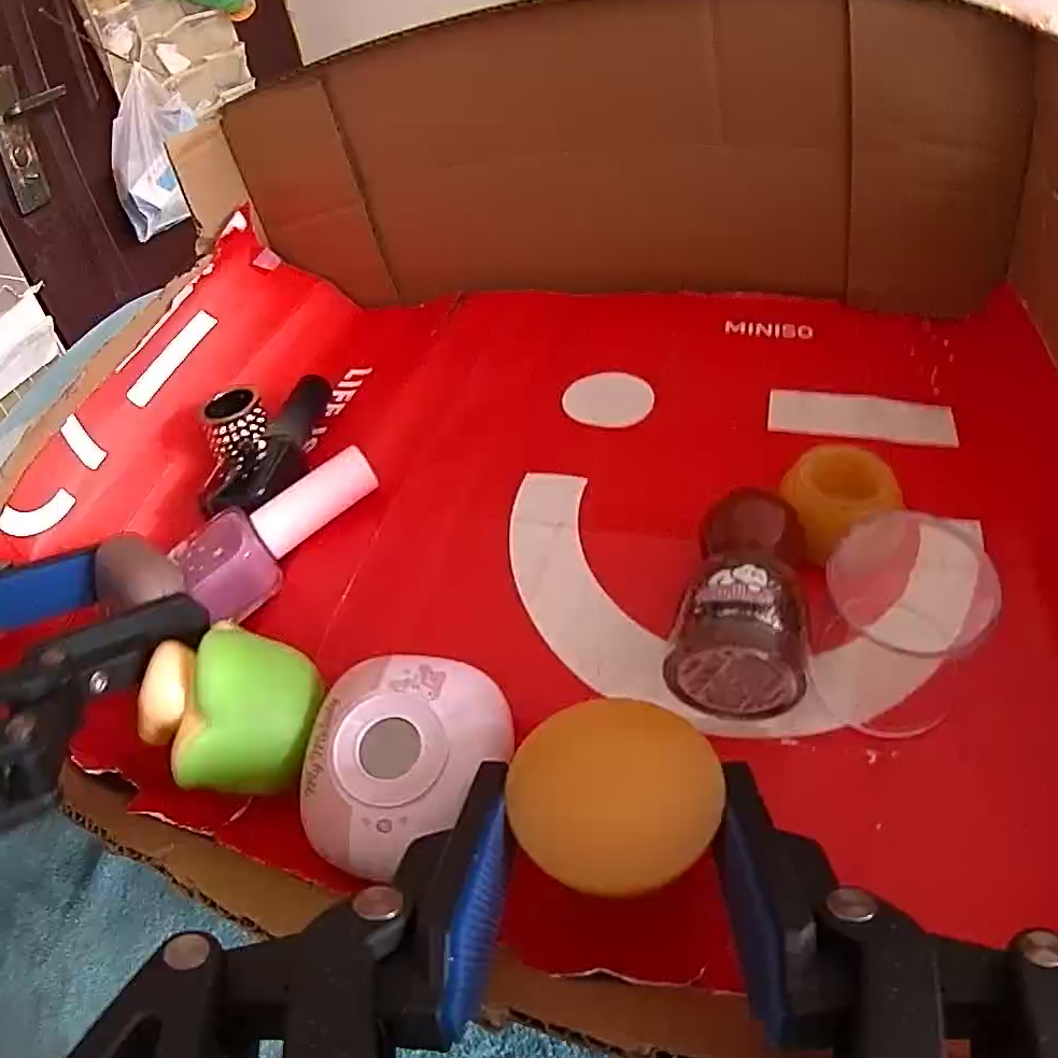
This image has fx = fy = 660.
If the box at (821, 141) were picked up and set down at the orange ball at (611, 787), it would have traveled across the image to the left.
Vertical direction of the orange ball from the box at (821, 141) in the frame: down
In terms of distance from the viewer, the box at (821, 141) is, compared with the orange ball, farther.
